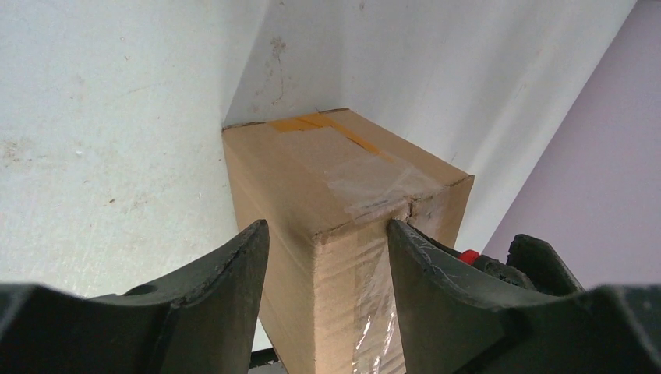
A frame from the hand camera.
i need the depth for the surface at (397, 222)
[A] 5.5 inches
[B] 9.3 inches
A
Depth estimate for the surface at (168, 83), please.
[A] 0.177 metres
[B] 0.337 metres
A
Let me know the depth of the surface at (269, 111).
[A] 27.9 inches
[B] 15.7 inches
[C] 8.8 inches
C
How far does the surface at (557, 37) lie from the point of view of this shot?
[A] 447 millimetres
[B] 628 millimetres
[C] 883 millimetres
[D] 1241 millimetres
A
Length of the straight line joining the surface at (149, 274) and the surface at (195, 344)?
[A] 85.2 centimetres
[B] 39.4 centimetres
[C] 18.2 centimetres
C
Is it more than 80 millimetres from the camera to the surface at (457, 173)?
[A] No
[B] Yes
B
